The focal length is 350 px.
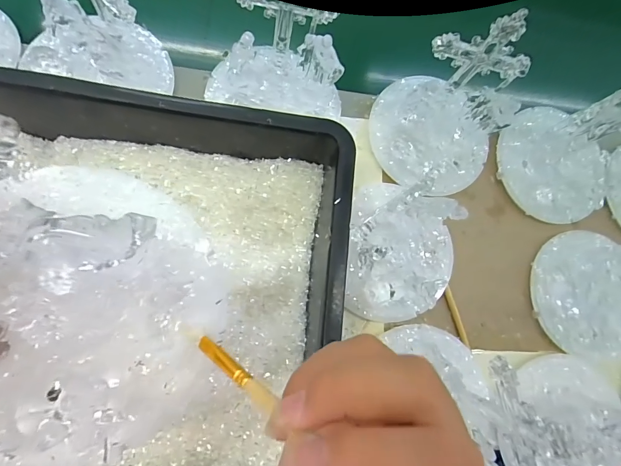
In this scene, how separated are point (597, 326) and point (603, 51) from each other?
0.333 metres

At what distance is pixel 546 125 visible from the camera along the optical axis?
0.374 m

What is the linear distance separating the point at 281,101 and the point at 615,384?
0.429m

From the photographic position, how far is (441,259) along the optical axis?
0.335m

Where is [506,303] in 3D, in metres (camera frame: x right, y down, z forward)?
(0.197, 0.071, 0.351)

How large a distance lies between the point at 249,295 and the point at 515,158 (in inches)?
12.14

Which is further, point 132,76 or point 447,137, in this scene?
point 447,137

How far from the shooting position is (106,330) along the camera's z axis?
0.153 meters

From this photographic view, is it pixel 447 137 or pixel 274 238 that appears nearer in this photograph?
pixel 274 238

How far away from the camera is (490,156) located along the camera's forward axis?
373 millimetres

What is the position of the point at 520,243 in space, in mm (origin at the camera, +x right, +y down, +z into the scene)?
(216, 11, 360)

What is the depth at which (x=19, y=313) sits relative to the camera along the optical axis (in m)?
0.139

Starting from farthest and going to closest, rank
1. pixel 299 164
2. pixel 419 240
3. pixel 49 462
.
pixel 419 240 → pixel 299 164 → pixel 49 462

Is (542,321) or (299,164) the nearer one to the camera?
(299,164)

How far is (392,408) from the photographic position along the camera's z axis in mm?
108

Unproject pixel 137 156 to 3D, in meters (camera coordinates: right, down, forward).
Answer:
(-0.143, -0.063, 0.293)

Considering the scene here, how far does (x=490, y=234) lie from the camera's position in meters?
0.356

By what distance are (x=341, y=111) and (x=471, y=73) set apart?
124 millimetres

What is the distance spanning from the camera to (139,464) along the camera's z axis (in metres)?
0.236

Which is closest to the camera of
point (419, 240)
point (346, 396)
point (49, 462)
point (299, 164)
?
point (346, 396)

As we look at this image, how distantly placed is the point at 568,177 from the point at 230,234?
34.8 centimetres

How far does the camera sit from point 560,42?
0.465 meters

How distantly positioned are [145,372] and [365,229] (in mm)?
220
